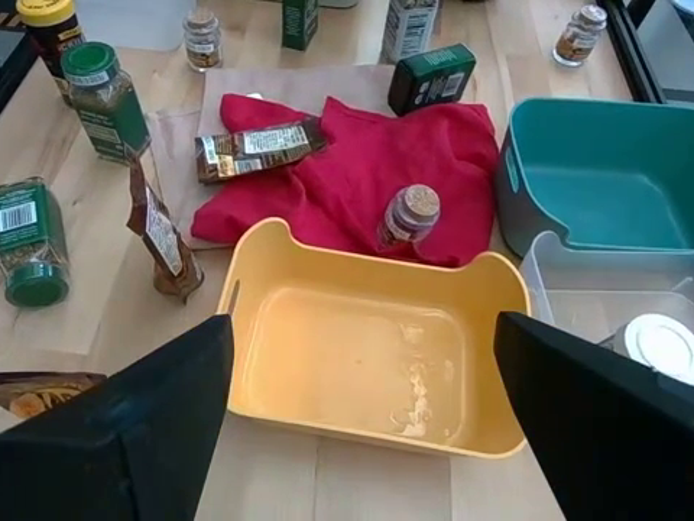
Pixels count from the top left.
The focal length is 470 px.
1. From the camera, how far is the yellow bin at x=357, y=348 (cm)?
38.2 centimeters
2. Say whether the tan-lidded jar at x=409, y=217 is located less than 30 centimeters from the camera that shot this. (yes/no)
no
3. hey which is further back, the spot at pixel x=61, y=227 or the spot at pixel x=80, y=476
the spot at pixel x=61, y=227
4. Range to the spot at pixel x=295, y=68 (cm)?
55.9 centimeters
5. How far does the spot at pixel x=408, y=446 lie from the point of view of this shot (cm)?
29.7 centimeters
